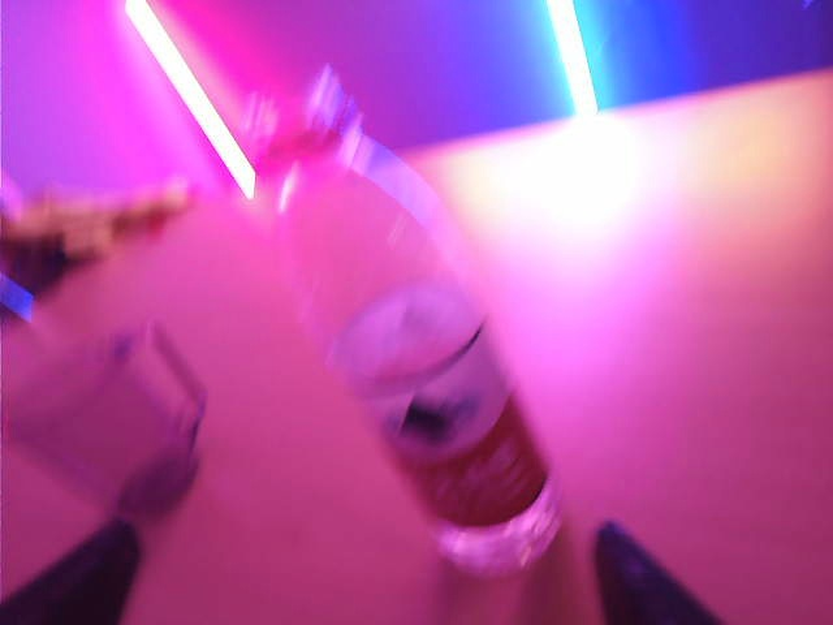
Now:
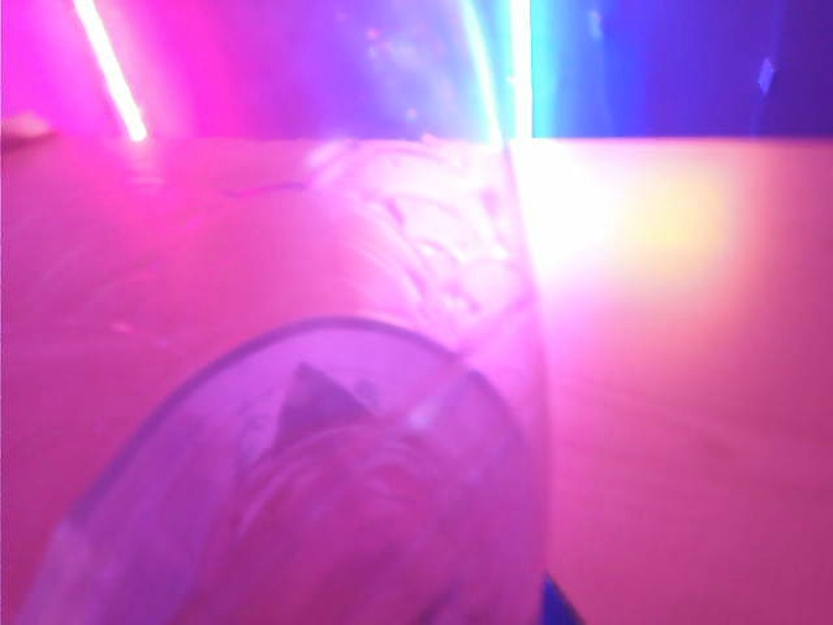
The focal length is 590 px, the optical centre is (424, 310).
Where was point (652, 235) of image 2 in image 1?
[649, 178]
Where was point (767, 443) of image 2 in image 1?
[702, 311]
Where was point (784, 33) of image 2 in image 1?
out of view
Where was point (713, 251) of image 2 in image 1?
[693, 183]
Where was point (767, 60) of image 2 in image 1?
out of view
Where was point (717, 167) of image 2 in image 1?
[711, 106]
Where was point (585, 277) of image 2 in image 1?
[595, 222]
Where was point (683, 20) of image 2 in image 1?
out of view
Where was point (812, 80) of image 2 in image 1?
out of view
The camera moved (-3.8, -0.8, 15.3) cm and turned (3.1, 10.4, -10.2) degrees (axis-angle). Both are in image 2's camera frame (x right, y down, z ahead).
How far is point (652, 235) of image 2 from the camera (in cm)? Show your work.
Same point in image 1: (649, 178)
Lens distortion: small
With the camera's turn undone = (649, 178) rotated by (-3.1, -10.4, 10.2) degrees = (548, 247)
Parallax in x = 548 - 652 = -104 px
Pixels from centre = 548 - 424 = 124 px
Depth = (focal length * move right - pixels from centre * move ahead) / parallax = (590 * (-3.8) - 124 * 15.3) / (-104) = (-2242 - 1897.2) / (-104) = -4139.2 / (-104) = 39.8 cm
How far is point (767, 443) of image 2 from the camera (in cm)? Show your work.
Same point in image 1: (702, 311)
Lens distortion: small
With the camera's turn undone = (702, 311) rotated by (-3.1, -10.4, 10.2) degrees = (574, 379)
Parallax in x = 574 - 767 = -193 px
Pixels from centre = 574 - 424 = 150 px
Depth = (focal length * move right - pixels from centre * move ahead) / parallax = (590 * (-3.8) - 150 * 15.3) / (-193) = (-2242 - 2295) / (-193) = -4537 / (-193) = 23.5 cm
